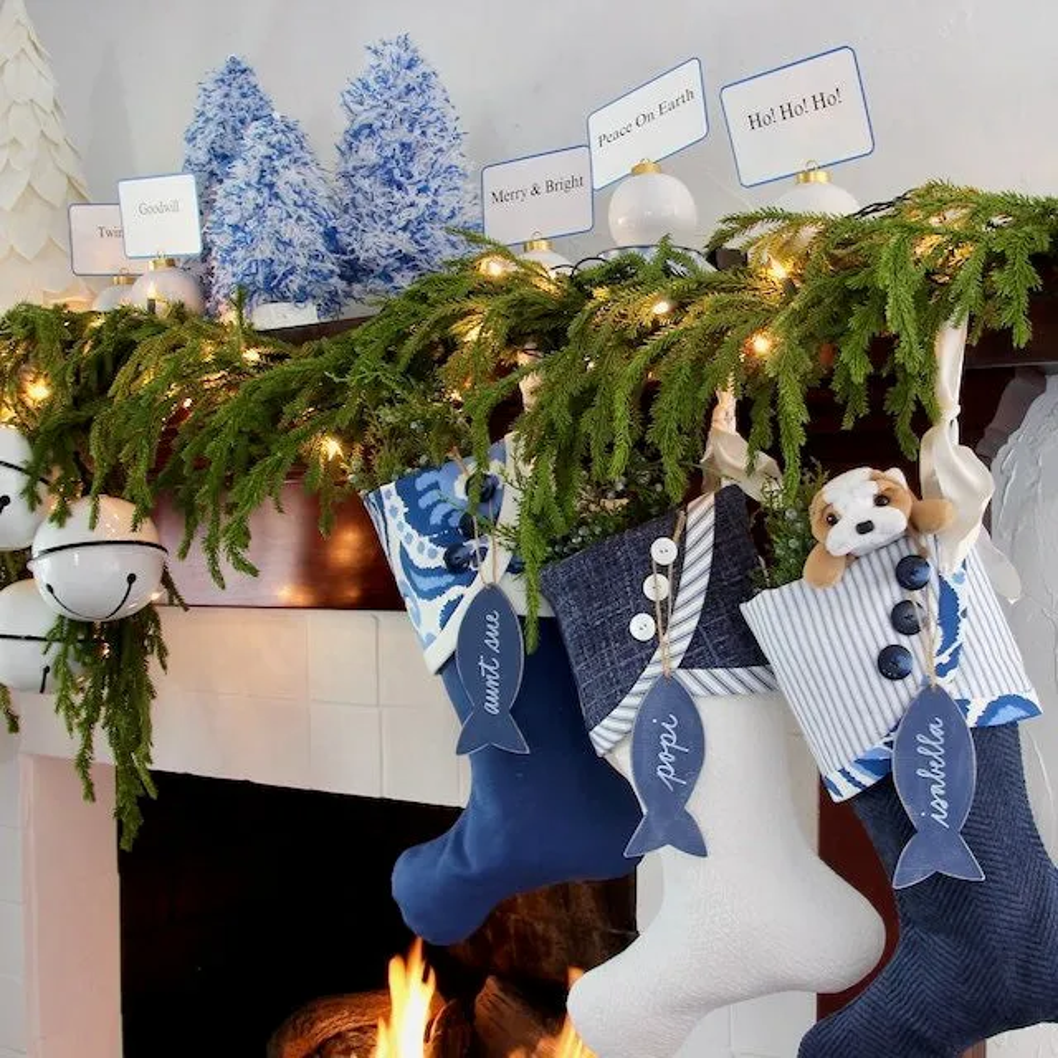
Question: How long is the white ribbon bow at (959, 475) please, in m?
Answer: ~0.21 metres

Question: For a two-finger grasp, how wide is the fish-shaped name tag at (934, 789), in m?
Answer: ~0.06 metres

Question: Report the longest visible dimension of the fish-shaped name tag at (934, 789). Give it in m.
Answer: ~0.14 metres

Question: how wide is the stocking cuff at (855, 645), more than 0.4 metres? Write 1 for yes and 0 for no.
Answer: 0

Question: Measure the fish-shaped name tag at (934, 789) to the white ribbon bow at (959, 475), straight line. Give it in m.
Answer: ~0.24 metres

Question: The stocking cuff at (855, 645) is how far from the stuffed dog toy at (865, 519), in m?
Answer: ~0.11 metres

